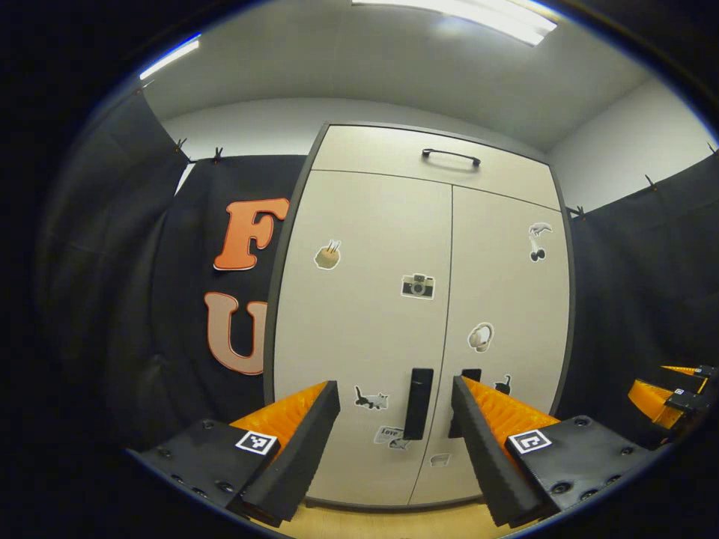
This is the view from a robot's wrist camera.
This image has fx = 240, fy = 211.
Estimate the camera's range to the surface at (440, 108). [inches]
roughly 60.7 inches
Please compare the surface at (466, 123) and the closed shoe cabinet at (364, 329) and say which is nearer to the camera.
the closed shoe cabinet at (364, 329)
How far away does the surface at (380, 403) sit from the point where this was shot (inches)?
roughly 12.2 inches
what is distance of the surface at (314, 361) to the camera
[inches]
roughly 13.0 inches
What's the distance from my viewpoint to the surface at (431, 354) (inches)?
roughly 12.5 inches
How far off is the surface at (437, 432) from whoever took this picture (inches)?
roughly 11.4 inches
